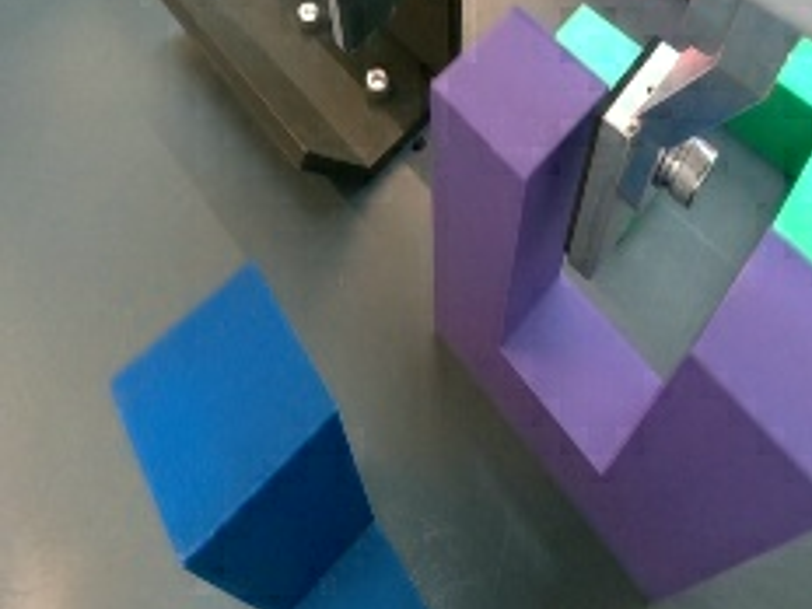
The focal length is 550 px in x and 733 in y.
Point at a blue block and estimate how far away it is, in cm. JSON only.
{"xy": [239, 446], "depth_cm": 9.3}
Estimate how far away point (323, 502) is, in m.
0.115
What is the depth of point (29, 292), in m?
0.221
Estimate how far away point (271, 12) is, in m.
0.277
